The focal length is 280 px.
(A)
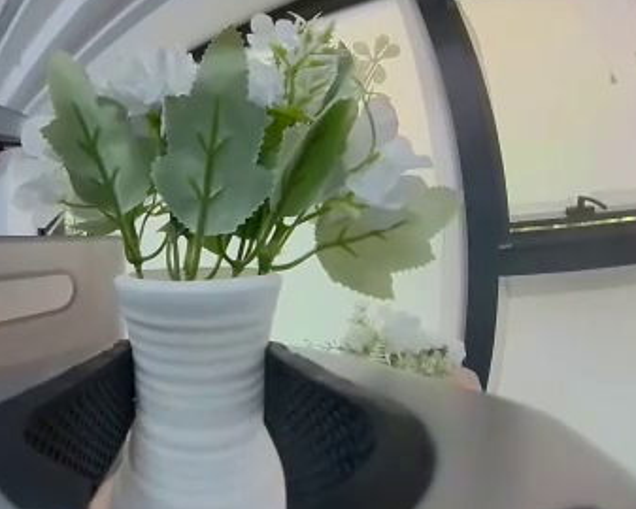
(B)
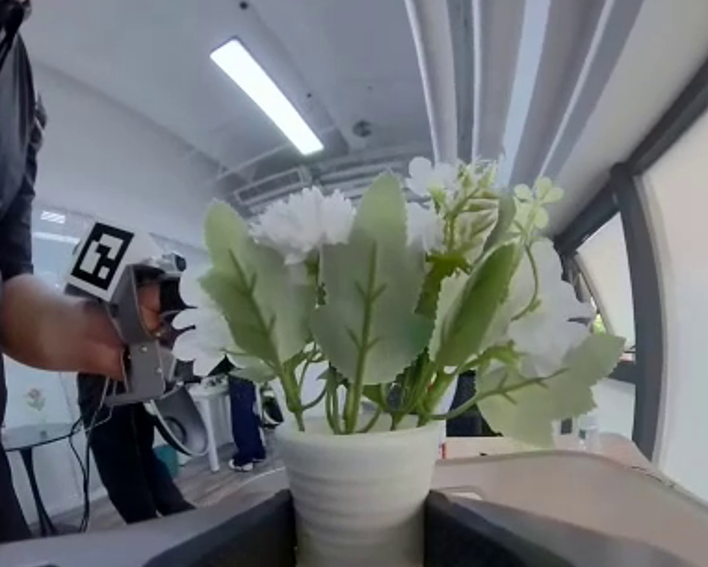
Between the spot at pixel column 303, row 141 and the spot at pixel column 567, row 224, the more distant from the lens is the spot at pixel column 303, row 141.
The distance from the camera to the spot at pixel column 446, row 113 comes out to 1.068m.
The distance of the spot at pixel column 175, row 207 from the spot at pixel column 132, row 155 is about 0.679m.
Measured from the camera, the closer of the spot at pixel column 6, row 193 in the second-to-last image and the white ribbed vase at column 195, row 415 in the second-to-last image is the white ribbed vase at column 195, row 415 in the second-to-last image.
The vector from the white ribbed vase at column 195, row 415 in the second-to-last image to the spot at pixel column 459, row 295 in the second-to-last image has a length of 0.851m.
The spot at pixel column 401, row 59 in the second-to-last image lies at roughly 0.786m from the camera.
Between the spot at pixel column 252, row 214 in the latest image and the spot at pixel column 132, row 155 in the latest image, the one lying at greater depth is the spot at pixel column 252, row 214 in the latest image.
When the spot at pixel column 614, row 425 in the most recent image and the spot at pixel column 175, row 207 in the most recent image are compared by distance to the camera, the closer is the spot at pixel column 614, row 425 in the most recent image.
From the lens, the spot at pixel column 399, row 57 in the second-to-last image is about 0.787m away.
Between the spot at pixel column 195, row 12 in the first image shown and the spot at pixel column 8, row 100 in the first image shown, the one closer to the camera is the spot at pixel column 195, row 12 in the first image shown.
